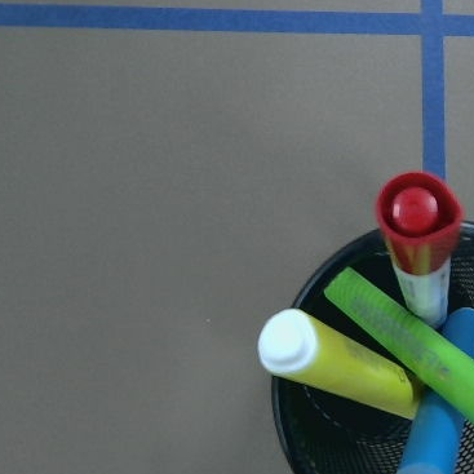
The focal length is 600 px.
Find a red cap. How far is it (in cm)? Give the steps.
Position in the image: (420, 215)
Edge pixels: (384, 236), (459, 204)
Span in the image = sqrt((459 - 384)^2 + (236 - 204)^2) = 82 px
Physical span: about 1.6 cm
Distance = focal length * physical span / span in the image = 600 * 1.6 / 82 = 11.7 cm
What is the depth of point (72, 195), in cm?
25.4
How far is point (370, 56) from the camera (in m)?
0.264
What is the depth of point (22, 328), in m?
0.249
